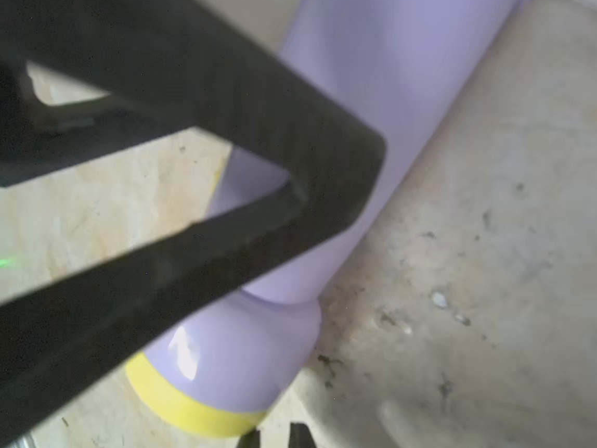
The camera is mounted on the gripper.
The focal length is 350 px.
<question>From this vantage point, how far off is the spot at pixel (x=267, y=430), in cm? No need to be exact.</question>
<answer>11cm</answer>
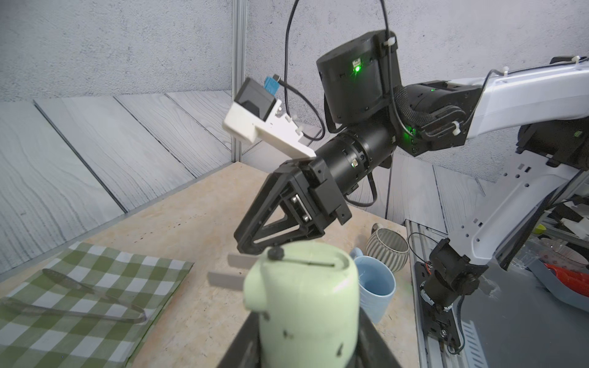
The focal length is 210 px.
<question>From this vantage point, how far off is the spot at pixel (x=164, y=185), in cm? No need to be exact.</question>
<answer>59cm</answer>
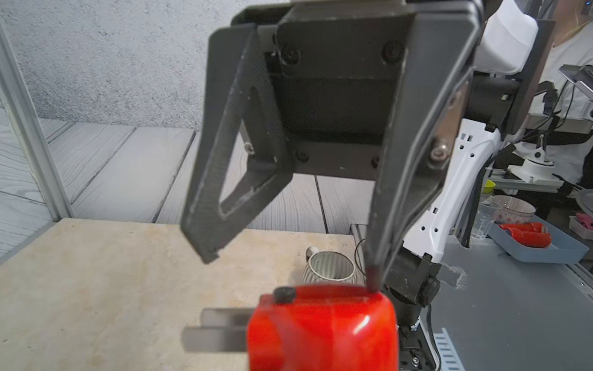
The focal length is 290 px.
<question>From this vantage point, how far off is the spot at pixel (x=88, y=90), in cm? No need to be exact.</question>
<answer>65cm</answer>
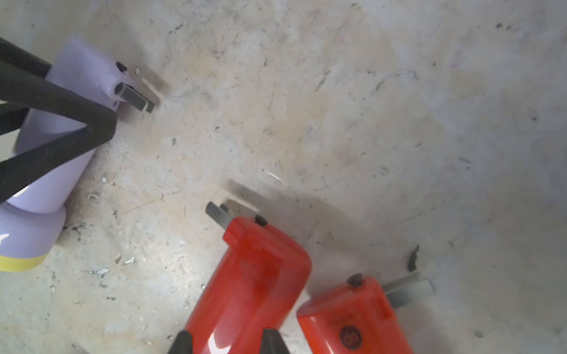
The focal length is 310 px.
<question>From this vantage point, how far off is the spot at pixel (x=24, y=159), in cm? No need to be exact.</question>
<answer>11cm</answer>
